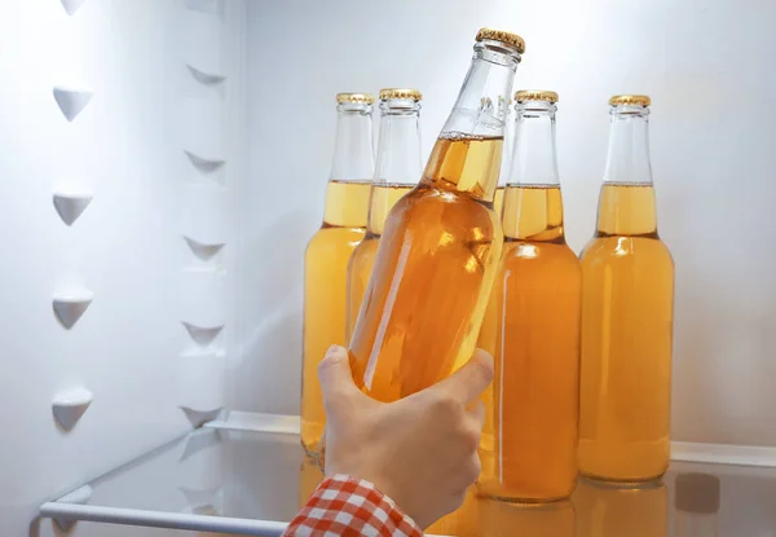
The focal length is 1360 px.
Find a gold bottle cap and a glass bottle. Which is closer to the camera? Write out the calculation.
Gold bottle cap: at (502, 38), depth ≈ 82.6 cm
Glass bottle: at (536, 320), depth ≈ 100.6 cm
Depths: 82.6 < 100.6
Closer to the camera: gold bottle cap
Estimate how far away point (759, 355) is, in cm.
116.0
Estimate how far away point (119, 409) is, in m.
1.06
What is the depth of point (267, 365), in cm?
127.7
